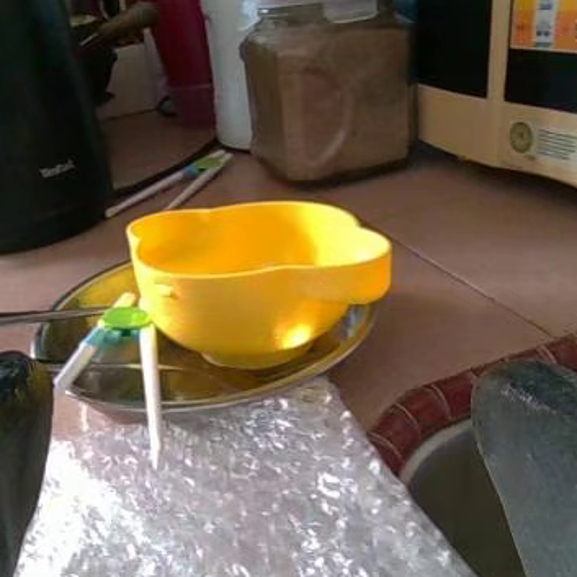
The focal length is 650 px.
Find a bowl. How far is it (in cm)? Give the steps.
Location: (244, 281)
Edges: (142, 297), (389, 273)
Size in pixels = sqrt((389 - 142)^2 + (297 - 273)^2) = 248 px
Actual size ≈ 10.9 cm
Distance from the camera = focal length * actual size / size in pixels = 650 * 10.9 / 248 = 28.6 cm
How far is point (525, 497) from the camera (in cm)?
8.4
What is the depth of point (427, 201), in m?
0.461
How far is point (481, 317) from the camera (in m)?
0.328
